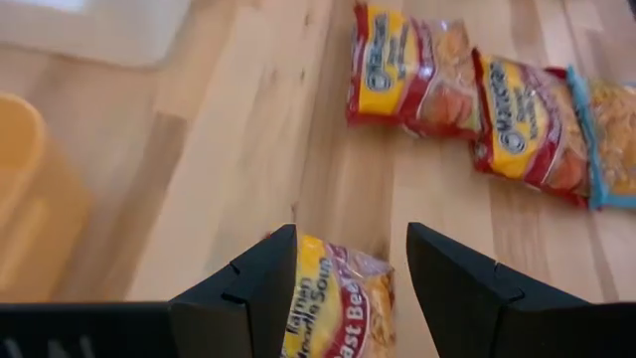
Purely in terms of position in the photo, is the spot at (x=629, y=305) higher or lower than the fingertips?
lower
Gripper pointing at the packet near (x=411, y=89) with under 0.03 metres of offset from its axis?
no
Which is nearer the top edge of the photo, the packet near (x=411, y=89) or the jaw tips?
the packet near (x=411, y=89)
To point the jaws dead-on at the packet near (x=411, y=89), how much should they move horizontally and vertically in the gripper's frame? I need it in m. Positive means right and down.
[0.066, -0.036]
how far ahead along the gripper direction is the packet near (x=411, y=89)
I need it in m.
0.187
